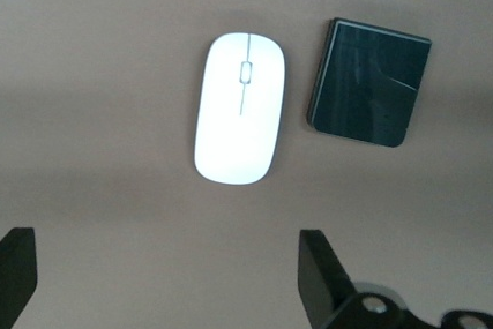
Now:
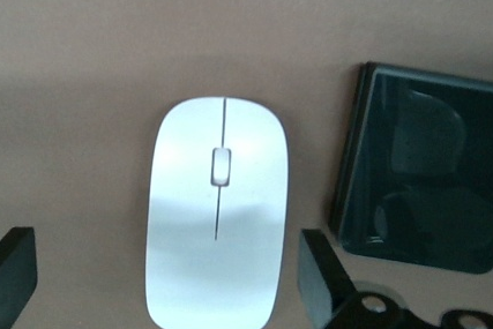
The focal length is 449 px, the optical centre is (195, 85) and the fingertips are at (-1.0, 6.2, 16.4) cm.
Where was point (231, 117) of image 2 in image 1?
[253, 44]
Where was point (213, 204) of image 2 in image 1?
[240, 93]
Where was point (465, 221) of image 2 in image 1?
[386, 113]
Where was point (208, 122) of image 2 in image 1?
[239, 47]
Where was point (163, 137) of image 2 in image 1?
[212, 55]
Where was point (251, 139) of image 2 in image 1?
[264, 57]
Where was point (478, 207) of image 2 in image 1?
[393, 107]
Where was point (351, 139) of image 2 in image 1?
[322, 63]
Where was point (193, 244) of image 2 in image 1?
[227, 118]
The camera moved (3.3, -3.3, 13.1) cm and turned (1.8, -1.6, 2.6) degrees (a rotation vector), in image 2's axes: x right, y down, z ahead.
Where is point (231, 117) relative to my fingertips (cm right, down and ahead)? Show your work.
Match in image 1: (253, 44)
Lens distortion: small
With the camera's turn undone = (253, 44) rotated by (-1.8, 1.6, -2.6) degrees = (264, 55)
Shift in y = 55 − 117 = -62 px
Pixels from centre = 55 − 85 = -30 px
Depth = (focal length × move down − pixels from centre × move ahead) ÷ shift = (449 × (-3.3) − (-30) × 13.1) ÷ (-62) = (-1481.7 − (-393)) ÷ (-62) = -1088.7 ÷ (-62) = 17.6 cm
Right of the camera = (x − centre x) × depth ÷ focal length = (231 − 195) × 17.6 ÷ 449 = 1.4 cm
Down from the camera = (y − centre y) × depth ÷ focal length = (117 − 85) × 17.6 ÷ 449 = 1.3 cm
From the fingertips = (right, down, depth) − fingertips = (1.4, 1.3, 17.6) − (-1.0, 6.2, 16.4) = (2.4, -4.9, 1.2) cm
Is that point where the fingertips would close? no
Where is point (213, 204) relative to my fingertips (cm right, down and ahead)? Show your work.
Match in image 1: (240, 93)
Lens distortion: small
With the camera's turn undone = (240, 93) rotated by (-1.8, 1.6, -2.6) degrees = (253, 105)
Shift in y = 105 − 204 = -99 px
Pixels from centre = 105 − 85 = 20 px
Depth = (focal length × move down − pixels from centre × move ahead) ÷ shift = (449 × (-3.3) − 20 × 13.1) ÷ (-99) = (-1481.7 − 262) ÷ (-99) = -1743.7 ÷ (-99) = 17.6 cm
Right of the camera = (x − centre x) × depth ÷ focal length = (213 − 195) × 17.6 ÷ 449 = 0.7 cm
Down from the camera = (y − centre y) × depth ÷ focal length = (204 − 85) × 17.6 ÷ 449 = 4.7 cm
From the fingertips = (right, down, depth) − fingertips = (0.7, 4.7, 17.6) − (-1.0, 6.2, 16.4) = (1.7, -1.5, 1.2) cm
Is that point where the fingertips would close? maybe
